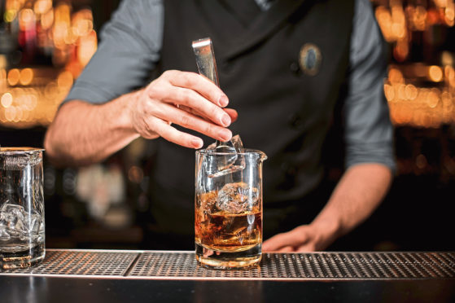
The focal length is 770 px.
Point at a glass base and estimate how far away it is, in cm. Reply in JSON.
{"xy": [228, 258], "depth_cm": 102.6}
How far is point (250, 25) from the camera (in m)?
1.525
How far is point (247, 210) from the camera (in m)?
1.012
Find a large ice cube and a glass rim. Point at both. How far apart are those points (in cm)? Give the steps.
Large ice cube: at (237, 198), depth ~ 100.8 cm
Glass rim: at (222, 153), depth ~ 99.8 cm
Offset in the image plane ~ 6.2 cm
Depth offset = 100.8 - 99.8 = 1.0 cm
Straight-line distance = sqrt(offset in the image plane**2 + depth offset**2) = sqrt(6.2**2 + 1.0**2) = 6.3 cm
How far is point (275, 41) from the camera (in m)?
1.538
